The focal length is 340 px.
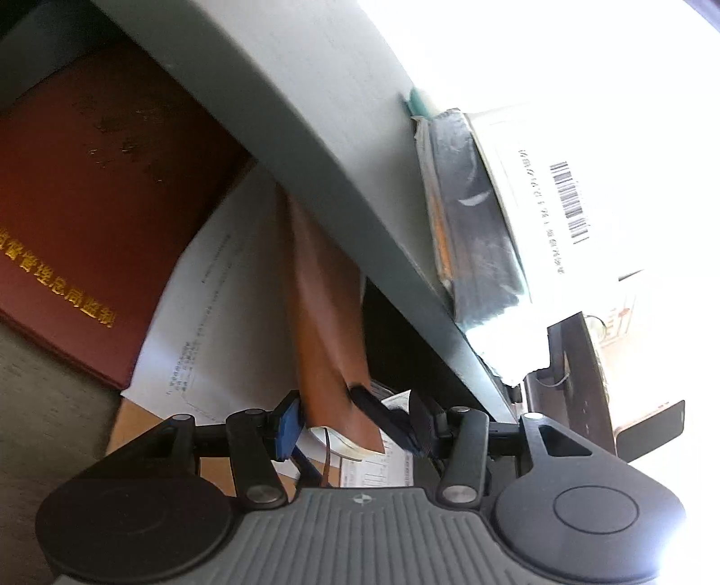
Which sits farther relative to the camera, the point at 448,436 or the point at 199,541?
the point at 448,436

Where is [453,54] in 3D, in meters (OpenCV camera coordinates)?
(0.157, -0.470, 0.446)

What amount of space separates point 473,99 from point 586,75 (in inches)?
10.03

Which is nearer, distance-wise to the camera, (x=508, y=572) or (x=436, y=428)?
(x=508, y=572)

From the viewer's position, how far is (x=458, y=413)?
106 mm

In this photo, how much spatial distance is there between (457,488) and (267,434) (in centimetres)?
6.4

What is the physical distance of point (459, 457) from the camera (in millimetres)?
75

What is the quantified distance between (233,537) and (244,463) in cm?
2.4

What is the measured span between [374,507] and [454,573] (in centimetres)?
2.0

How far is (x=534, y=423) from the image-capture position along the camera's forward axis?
8.8 centimetres

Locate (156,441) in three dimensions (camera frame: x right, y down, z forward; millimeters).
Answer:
(-58, 34, 76)

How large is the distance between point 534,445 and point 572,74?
707mm

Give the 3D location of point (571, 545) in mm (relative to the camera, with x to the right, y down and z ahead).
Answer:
(38, 41, 42)

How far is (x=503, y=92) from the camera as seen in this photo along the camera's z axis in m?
0.489

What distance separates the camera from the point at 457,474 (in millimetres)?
68

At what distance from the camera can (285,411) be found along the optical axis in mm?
120

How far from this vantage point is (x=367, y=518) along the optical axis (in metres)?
0.053

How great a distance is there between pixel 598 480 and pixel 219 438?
10.5cm

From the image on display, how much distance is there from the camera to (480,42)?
0.416m

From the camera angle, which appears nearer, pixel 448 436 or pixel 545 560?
pixel 545 560

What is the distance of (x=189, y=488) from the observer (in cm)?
5.6
